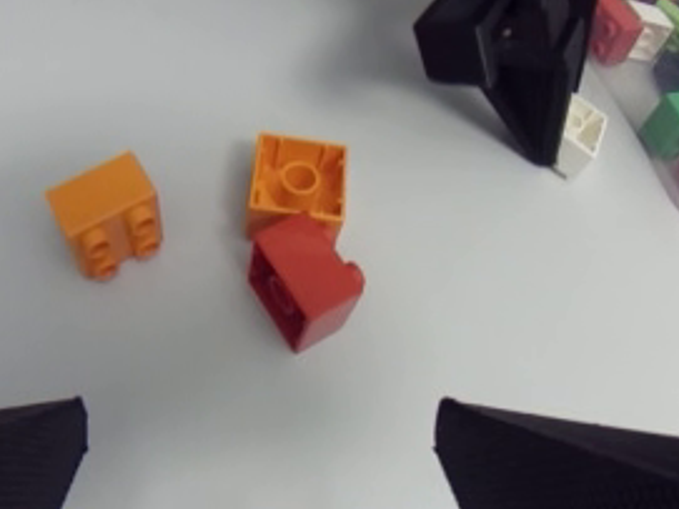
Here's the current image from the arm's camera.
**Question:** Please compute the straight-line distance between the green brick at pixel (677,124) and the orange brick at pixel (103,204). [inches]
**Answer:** 10.3

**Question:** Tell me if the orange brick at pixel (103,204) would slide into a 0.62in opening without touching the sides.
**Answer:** No.

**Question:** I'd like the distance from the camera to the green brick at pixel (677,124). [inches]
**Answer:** 8.7

